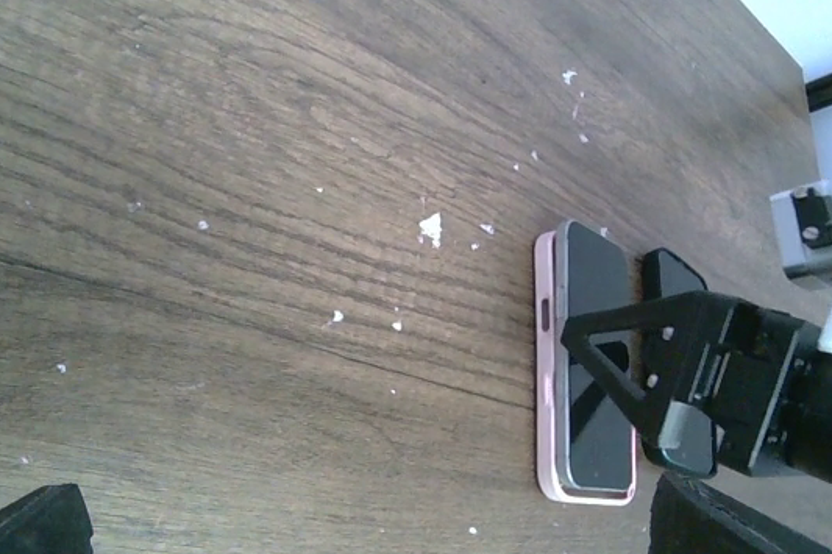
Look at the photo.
[request] Suppose a robot drags the dark phone case seen at (x=665, y=275) a little to the right. Relative to the image, is that away from the centre or toward the centre?
[reply] away from the centre
[request] In a left-to-right scan of the image, is the pink phone case seen at (x=551, y=415) met after or before the midpoint?
[reply] after
